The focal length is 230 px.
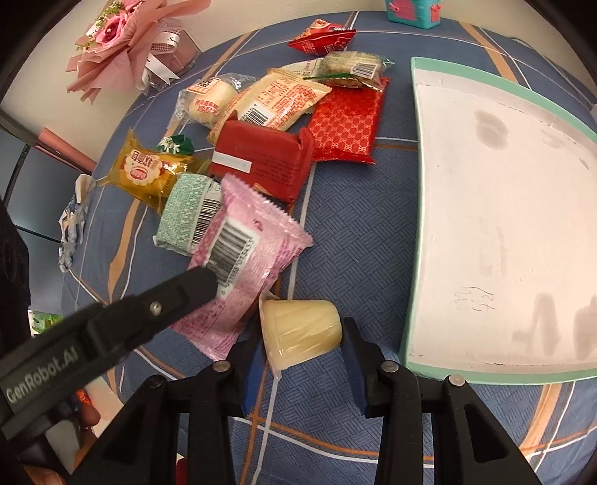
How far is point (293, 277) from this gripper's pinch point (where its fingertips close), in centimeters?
3.1

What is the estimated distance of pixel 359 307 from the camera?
12.6 cm

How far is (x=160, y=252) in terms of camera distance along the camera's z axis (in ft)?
0.622

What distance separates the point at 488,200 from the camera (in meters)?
0.109

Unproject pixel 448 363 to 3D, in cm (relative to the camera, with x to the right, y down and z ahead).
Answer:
(8.2, 5.7, 10.1)

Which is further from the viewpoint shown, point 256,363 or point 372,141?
point 372,141

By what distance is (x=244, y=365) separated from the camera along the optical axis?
78mm

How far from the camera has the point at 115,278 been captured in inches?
8.43

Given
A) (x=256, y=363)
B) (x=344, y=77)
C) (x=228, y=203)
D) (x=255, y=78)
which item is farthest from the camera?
(x=255, y=78)

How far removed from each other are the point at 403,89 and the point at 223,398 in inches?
9.64

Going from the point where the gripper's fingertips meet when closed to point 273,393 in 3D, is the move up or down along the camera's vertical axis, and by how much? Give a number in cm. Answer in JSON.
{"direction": "down", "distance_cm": 4.7}

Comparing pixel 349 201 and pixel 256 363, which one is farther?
pixel 349 201

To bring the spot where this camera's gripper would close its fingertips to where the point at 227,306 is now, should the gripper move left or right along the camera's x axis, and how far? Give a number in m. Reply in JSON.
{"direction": "left", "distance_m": 0.041}

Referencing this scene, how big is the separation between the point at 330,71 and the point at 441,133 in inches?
3.96

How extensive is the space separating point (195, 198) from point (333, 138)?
0.350 feet

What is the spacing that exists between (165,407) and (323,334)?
7.5 centimetres

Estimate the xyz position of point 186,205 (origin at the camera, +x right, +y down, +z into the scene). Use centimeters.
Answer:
(-8.6, -4.2, 14.9)

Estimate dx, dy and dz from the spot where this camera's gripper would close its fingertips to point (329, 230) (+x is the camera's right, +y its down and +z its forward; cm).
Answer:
(1.6, -5.7, 1.3)

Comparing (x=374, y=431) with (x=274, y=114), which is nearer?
(x=374, y=431)

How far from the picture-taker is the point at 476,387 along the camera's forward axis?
0.090 metres

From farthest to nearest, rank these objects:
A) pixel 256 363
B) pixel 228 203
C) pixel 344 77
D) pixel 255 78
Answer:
pixel 255 78, pixel 344 77, pixel 228 203, pixel 256 363

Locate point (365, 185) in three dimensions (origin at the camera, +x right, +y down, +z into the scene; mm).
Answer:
(41, -51, 141)

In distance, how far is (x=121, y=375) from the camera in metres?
0.181

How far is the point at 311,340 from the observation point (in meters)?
0.101

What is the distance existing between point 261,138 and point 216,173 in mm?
42

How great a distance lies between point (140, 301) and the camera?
74 mm

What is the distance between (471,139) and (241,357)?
20.2 cm
